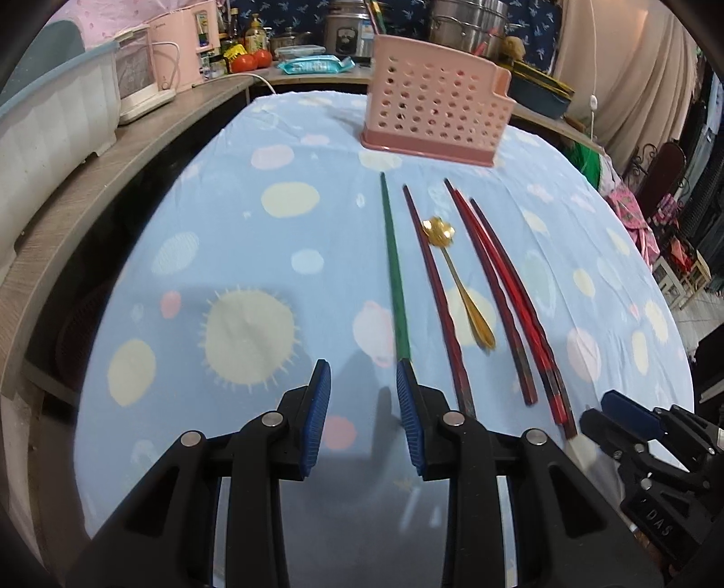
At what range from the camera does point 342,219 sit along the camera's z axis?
0.226 metres

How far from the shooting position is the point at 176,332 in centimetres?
15.4

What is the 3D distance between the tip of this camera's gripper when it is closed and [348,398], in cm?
2.8

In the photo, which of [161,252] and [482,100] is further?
[482,100]

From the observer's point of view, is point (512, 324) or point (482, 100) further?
point (482, 100)

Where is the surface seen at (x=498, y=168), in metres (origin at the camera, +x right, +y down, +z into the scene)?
(0.187, -0.173, 0.323)

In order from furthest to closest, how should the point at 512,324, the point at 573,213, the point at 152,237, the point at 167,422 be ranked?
the point at 573,213, the point at 152,237, the point at 512,324, the point at 167,422

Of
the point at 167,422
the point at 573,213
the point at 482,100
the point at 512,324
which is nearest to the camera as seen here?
the point at 167,422

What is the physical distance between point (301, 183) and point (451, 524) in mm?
273

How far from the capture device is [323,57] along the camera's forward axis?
55.0 cm

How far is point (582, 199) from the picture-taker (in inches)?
12.88

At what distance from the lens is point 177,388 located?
0.134 m

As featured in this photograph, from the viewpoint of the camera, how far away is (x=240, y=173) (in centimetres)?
25.8

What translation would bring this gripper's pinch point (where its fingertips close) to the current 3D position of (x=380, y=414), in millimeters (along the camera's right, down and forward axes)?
(10, 31, 11)

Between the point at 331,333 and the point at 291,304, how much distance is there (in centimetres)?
3.3

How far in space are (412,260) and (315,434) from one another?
0.503 ft

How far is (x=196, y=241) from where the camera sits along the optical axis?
199mm

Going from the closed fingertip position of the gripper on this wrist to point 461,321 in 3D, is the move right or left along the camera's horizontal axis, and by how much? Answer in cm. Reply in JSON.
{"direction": "right", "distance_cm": 6.7}

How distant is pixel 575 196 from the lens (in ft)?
1.075

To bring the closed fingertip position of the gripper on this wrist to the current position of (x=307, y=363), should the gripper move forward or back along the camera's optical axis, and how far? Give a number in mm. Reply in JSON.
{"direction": "forward", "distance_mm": 24}

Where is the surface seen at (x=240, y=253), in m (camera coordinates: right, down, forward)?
(-0.093, -0.030, 0.196)

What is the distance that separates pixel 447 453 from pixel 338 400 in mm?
89

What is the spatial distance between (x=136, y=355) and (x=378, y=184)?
0.257 m

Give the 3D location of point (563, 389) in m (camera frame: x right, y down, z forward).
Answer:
(0.141, 0.067, 0.150)

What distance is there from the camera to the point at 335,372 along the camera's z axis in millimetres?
153

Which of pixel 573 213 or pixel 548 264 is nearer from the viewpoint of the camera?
pixel 548 264

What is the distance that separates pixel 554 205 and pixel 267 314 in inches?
14.14
